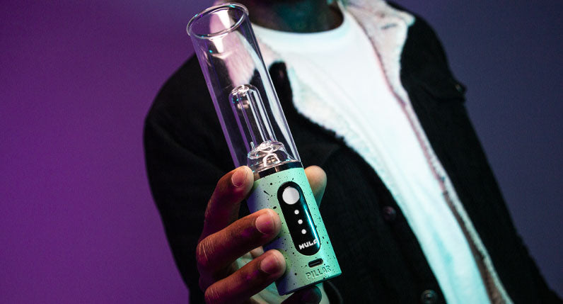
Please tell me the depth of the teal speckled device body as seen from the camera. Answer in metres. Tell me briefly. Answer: Approximately 0.487m.
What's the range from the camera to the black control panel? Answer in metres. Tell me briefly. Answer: 0.488m.
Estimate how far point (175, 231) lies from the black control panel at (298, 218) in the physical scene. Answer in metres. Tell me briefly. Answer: Around 0.290m.
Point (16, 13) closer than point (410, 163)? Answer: no
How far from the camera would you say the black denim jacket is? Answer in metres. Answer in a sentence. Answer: The camera is 0.730m from the black denim jacket.
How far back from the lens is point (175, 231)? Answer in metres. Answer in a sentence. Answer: The depth is 0.742m.
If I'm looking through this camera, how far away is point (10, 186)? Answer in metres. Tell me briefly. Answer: Somewhere near 0.885m.
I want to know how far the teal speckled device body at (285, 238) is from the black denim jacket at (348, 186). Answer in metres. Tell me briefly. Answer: About 0.255m, straight-line.
